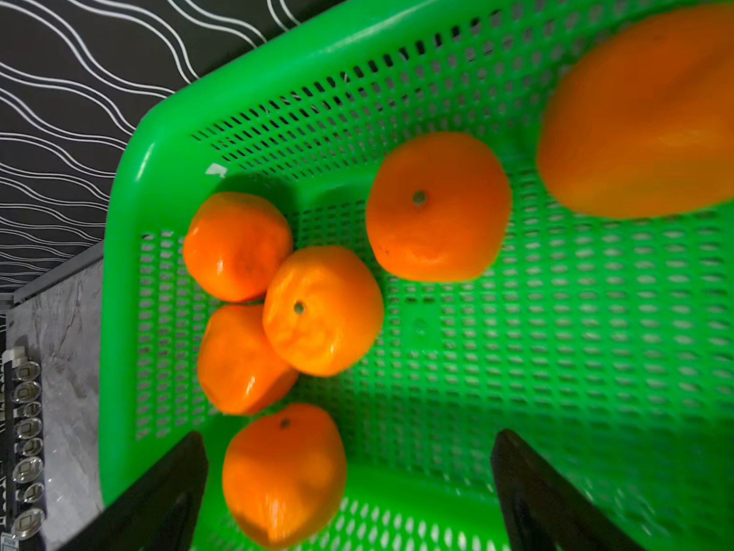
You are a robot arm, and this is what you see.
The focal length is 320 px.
Which one is closer up, the spot at pixel x=409, y=539 or the spot at pixel x=220, y=339?
Options: the spot at pixel x=220, y=339 | the spot at pixel x=409, y=539
=> the spot at pixel x=409, y=539
Under 0.39 meters from the camera, the spot at pixel x=617, y=504?
Options: Yes | No
=> Yes
Say the depth of the spot at pixel x=265, y=447.
Options: 0.39 meters | 1.87 meters | 0.85 meters | 0.18 meters
=> 0.18 meters
Give me the depth of the spot at pixel x=504, y=283.
Options: 0.10 meters | 0.18 meters | 0.06 meters
=> 0.18 meters
Estimate how far the spot at pixel x=265, y=447 lies from the spot at pixel x=678, y=517 in the physical scene.
Options: 0.11 meters | 0.20 meters
=> 0.20 meters
From this vantage point, how far off is the spot at pixel x=389, y=123?
Options: 0.04 meters | 0.17 meters | 0.35 meters | 0.09 meters
=> 0.17 meters
I need the actual distance from the spot at pixel x=617, y=504 to the spot at pixel x=409, y=539, not the on-screen one.
Options: 0.02 meters | 0.10 meters | 0.06 meters | 0.04 meters
=> 0.10 meters
Depth reading at the spot at pixel x=678, y=517?
Options: 0.08 meters | 0.15 meters | 0.05 meters
=> 0.15 meters
